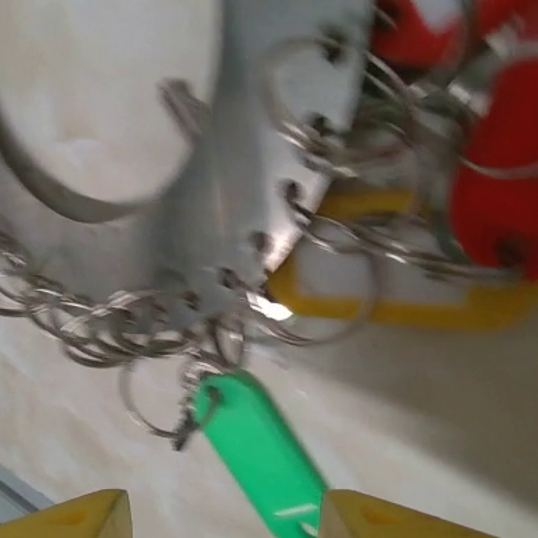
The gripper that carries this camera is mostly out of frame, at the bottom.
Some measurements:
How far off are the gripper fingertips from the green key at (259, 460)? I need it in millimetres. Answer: 37 mm
